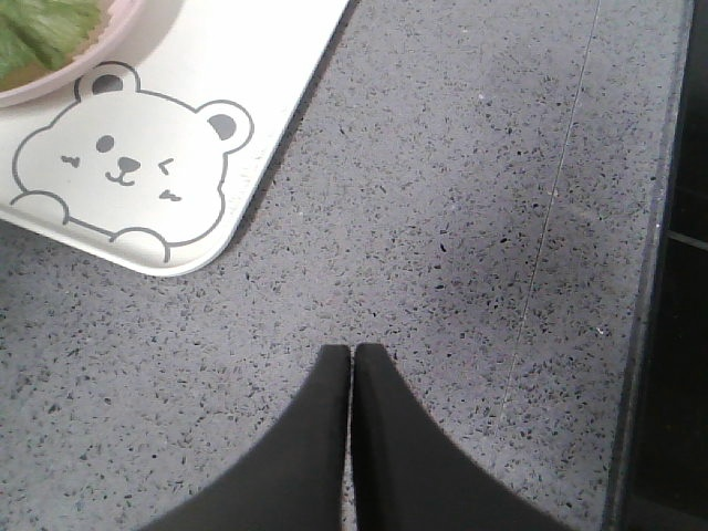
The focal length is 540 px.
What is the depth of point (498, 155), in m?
0.314
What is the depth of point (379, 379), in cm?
9.7
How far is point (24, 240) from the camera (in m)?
0.276
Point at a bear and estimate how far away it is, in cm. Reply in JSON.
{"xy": [131, 159], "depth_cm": 29.4}
